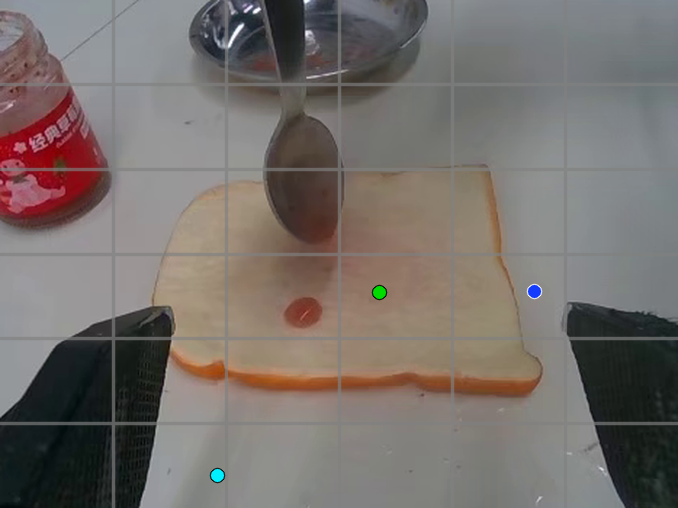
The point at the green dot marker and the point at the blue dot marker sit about 5.9 centimetres from each other.
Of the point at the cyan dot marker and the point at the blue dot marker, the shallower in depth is the point at the cyan dot marker.
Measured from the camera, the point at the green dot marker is 20.9 centimetres away.
